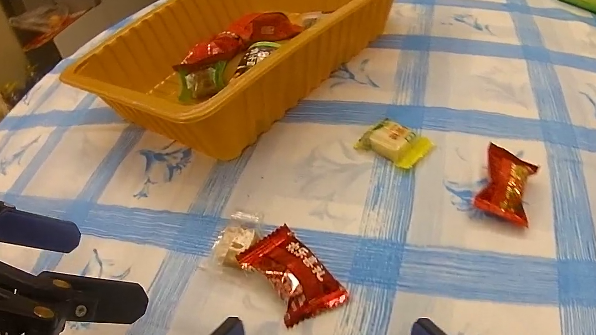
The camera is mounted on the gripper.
Between the red candy near (505, 183) and the image centre, which has the larger pixel x-coordinate, the object or the centre?
A: the object
B: the centre
A
Suppose the image were accidentally flipped horizontally. Would the red snack pack near (294, 272) then show up to the right or left of the yellow-green candy near (394, 137)?
A: right
B: left
A
After spinning the image a full circle, would the red candy near (505, 183) lie left or right of centre?
A: right
B: left
A
If the photo were cut vertically halfway between the yellow-green candy near (394, 137) and the red snack pack near (294, 272), would the yellow-green candy near (394, 137) be on the right or left piece?
A: left
B: right
B
